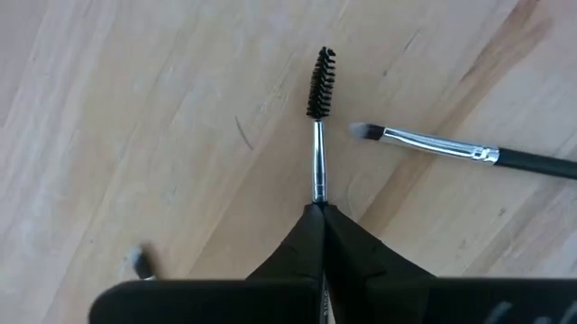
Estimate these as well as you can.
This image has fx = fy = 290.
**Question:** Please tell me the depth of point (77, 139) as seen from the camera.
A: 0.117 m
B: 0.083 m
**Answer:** A

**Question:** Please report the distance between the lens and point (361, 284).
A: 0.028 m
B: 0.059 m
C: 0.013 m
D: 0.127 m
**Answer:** B

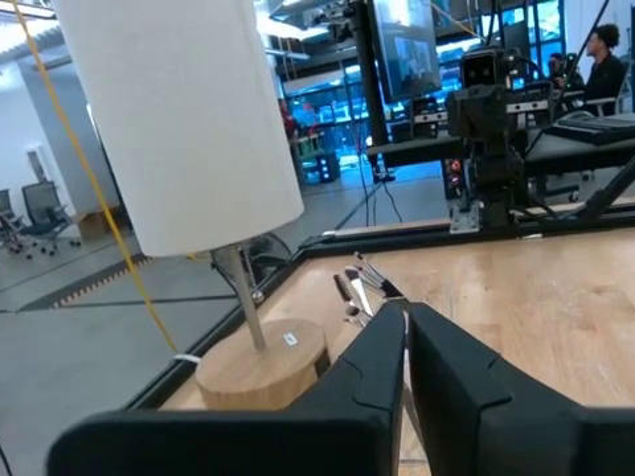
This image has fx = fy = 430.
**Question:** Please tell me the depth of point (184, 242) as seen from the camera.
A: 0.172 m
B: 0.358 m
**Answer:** B

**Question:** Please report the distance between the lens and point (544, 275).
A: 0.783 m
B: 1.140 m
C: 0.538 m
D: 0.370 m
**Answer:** C

